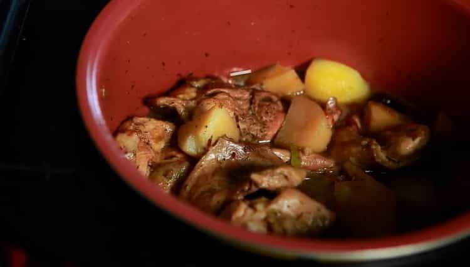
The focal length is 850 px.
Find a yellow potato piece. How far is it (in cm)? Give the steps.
Position in the image: (334, 82)
Endpoints: (305, 74), (370, 92)
Size in the image = √((370 − 305)² + (92 − 74)²) = 67 px
Actual size ≈ 4.8 cm
Depth = focal length × actual size ÷ size in the image = 850 × 4.8 ÷ 67 = 60.9 cm
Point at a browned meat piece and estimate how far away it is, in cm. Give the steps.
Position in the image: (281, 215)
Endpoints: (222, 212), (334, 216)
Size in the image = √((334 − 222)² + (216 − 212)²) = 112 px
Actual size ≈ 6.2 cm
Depth = focal length × actual size ÷ size in the image = 850 × 6.2 ÷ 112 = 47.1 cm
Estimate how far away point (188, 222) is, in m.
0.428
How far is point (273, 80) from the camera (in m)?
0.612
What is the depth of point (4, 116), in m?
0.503
